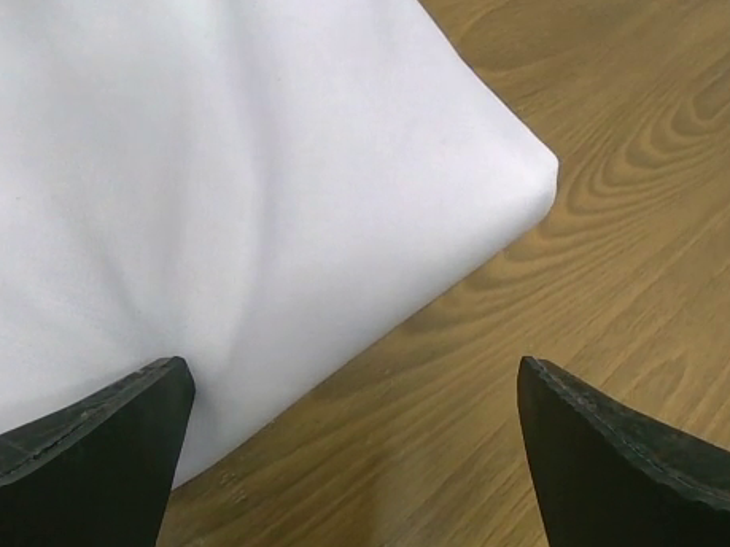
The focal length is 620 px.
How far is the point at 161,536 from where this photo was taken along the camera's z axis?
14.1cm

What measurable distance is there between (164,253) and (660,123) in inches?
9.03

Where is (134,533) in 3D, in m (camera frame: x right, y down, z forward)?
(-0.044, 0.050, 0.117)

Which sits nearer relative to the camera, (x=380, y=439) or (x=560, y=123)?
(x=380, y=439)

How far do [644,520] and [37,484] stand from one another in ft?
0.270

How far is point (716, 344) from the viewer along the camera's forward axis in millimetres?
253

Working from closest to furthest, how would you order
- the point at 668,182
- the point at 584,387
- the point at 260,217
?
the point at 584,387
the point at 260,217
the point at 668,182

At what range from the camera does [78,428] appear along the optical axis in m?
0.100

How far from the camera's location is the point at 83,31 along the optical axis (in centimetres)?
16.3

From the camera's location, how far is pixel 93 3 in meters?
0.167

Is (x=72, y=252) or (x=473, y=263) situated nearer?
(x=72, y=252)

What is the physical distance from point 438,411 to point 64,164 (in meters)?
0.120

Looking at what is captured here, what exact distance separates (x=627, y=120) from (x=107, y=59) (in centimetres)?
20.9

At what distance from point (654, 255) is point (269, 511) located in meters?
0.185

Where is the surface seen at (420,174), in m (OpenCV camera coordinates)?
(0.017, -0.029, 0.187)

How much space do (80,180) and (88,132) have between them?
1.3 centimetres

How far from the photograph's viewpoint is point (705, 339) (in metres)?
0.251

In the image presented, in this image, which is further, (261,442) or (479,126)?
(479,126)

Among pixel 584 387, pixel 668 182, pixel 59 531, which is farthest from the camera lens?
pixel 668 182

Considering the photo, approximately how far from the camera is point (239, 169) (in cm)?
16.9

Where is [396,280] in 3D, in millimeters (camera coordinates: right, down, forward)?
(9, 2, 178)

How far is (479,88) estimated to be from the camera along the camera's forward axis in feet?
0.661

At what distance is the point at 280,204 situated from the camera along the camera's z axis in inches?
6.70
